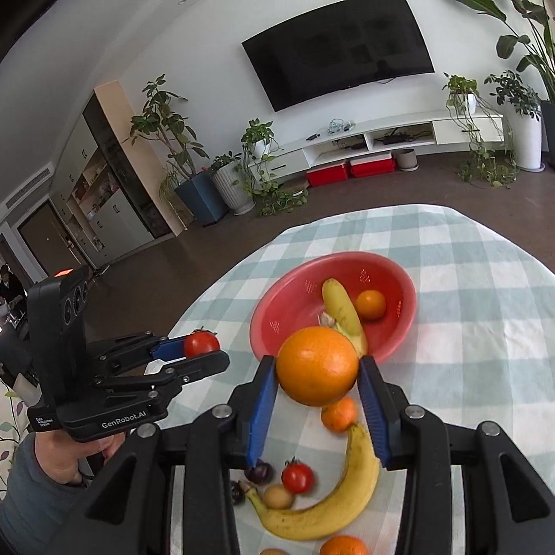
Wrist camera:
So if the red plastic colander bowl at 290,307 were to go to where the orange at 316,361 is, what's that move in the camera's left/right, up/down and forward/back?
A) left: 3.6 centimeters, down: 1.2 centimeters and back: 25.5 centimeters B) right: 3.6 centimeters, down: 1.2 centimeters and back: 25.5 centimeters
B)
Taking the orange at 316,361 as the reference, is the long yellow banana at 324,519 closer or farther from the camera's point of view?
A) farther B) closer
A)
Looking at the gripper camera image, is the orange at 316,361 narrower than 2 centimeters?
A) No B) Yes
A)
